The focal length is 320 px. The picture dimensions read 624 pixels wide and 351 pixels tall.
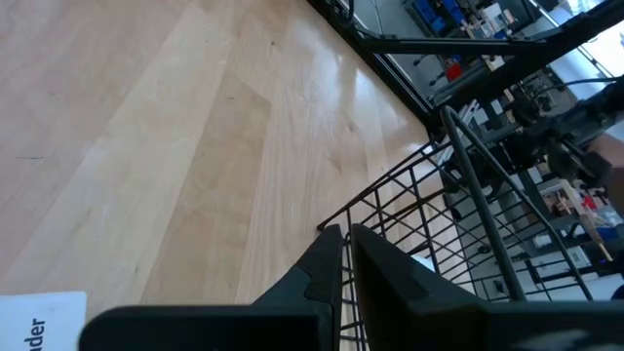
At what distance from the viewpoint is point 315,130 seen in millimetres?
315

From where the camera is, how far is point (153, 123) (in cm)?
18.1

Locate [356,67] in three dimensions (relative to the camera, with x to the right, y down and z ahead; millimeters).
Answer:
(66, -175, 496)

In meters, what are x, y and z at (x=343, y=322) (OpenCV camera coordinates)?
(0.020, 0.101, 0.221)

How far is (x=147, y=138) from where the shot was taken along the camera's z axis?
17.4 cm

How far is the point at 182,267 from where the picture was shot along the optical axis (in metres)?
0.16

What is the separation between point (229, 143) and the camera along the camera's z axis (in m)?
0.22

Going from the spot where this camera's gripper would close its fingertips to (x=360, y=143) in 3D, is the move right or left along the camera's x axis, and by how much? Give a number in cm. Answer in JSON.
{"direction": "right", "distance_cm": 4.5}

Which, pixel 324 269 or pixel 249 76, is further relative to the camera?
pixel 249 76

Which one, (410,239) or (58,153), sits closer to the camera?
(58,153)

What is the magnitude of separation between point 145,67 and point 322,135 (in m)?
0.17

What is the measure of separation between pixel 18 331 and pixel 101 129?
9.6 centimetres

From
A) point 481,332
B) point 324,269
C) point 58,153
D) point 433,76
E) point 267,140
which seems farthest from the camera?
point 433,76

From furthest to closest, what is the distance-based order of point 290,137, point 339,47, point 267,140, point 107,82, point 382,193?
point 339,47 → point 382,193 → point 290,137 → point 267,140 → point 107,82

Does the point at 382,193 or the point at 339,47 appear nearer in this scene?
the point at 382,193

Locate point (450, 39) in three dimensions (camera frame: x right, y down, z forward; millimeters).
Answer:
(229, -234, 526)

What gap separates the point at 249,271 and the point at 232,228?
27mm

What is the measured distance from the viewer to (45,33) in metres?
0.16

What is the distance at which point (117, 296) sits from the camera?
0.13 metres

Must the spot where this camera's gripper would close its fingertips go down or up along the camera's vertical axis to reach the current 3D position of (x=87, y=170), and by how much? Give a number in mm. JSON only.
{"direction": "up", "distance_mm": 23}

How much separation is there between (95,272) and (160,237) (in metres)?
0.03

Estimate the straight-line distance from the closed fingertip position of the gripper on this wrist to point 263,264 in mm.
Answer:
101

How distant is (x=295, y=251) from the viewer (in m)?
0.22

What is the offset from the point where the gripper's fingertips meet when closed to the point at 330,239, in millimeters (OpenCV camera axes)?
(-6, -1, -18)

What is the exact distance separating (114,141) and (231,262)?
0.09 metres

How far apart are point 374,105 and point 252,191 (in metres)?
0.32

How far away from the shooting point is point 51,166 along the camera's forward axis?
0.13m
